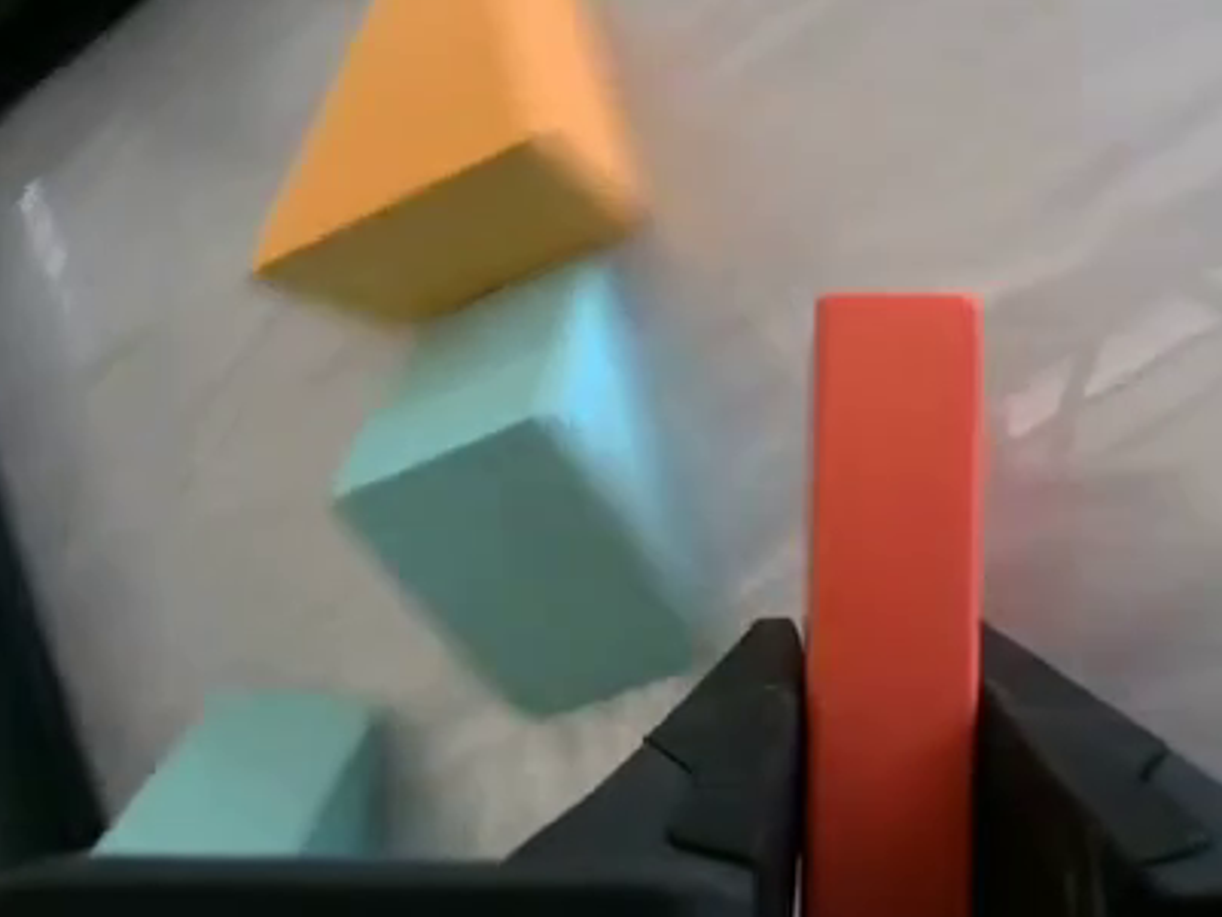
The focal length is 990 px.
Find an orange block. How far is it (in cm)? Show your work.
Position in the image: (458, 184)
Opposite edges: (336, 80), (635, 217)
Span in pixels = √((635 - 336)² + (217 - 80)²) = 329 px
True span ≈ 4.0 cm
Depth = focal length × true span / span in pixels = 990 × 4.0 / 329 = 12.0 cm
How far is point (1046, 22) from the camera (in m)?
0.124
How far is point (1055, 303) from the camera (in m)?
0.122
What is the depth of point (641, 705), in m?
0.134
